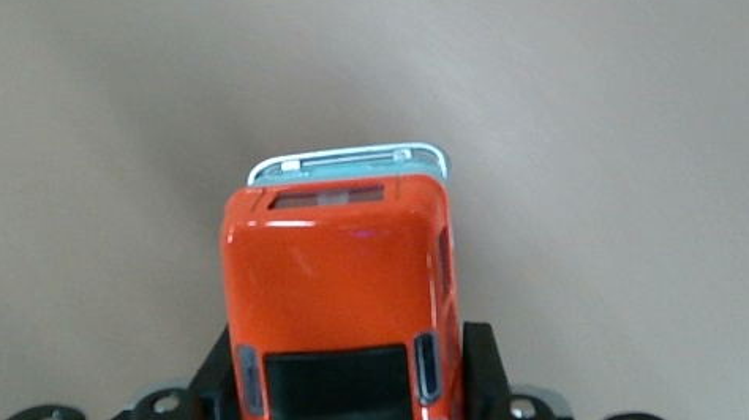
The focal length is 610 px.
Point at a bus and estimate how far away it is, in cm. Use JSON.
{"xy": [335, 236], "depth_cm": 11.7}
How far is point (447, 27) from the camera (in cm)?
26.3
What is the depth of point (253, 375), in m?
0.120
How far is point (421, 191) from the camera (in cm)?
12.4
